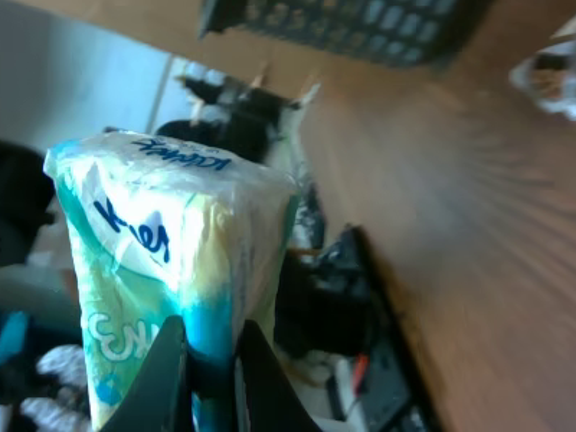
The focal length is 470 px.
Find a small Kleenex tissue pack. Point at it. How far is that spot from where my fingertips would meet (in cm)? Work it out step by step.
Where the fingertips would meet: at (226, 342), depth ≈ 9.5 cm
Small Kleenex tissue pack: at (179, 210), depth ≈ 8.2 cm
Forward = object depth - fingertip depth = 8.2 - 9.5 = -1.3 cm
Right of the fingertips ≈ -0.8 cm
Down from the fingertips ≈ -2.8 cm
Total distance = √(forward² + right² + down²) = √((-1.3)² + (-0.8)² + (-2.8)²) = 3.2 cm
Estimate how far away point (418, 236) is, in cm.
49.1
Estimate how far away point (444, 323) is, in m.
0.418
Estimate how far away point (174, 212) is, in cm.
8.2
